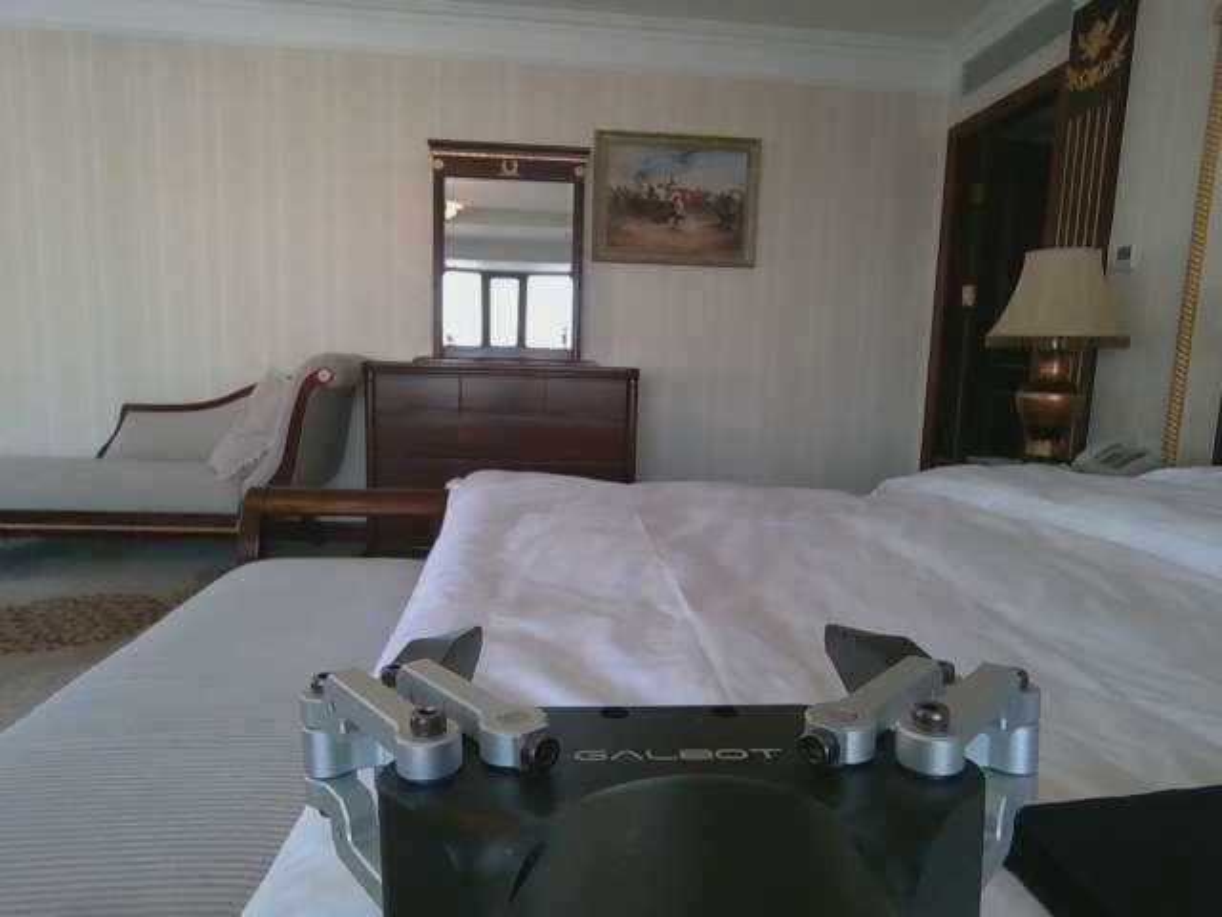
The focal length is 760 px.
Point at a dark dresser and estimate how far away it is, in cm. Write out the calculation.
Pixel: (443, 419)
Opposite edges: (367, 424), (634, 424)
Apparent size = 634 − 367 = 267 px
Actual size ≈ 112.3 cm
Depth = focal length × actual size ÷ apparent size = 760 × 112.3 ÷ 267 = 319.7 cm
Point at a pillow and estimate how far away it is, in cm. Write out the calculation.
Pixel: (249, 440)
Opposite edges: (222, 477), (289, 379)
Apparent size = √((289 − 222)² + (477 − 379)²) = 119 px
Actual size ≈ 51.9 cm
Depth = focal length × actual size ÷ apparent size = 760 × 51.9 ÷ 119 = 331.5 cm
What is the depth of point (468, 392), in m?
3.162
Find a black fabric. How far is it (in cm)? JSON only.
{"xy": [1127, 854], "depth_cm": 41.4}
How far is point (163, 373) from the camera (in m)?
3.474
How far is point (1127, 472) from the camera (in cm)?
219.3
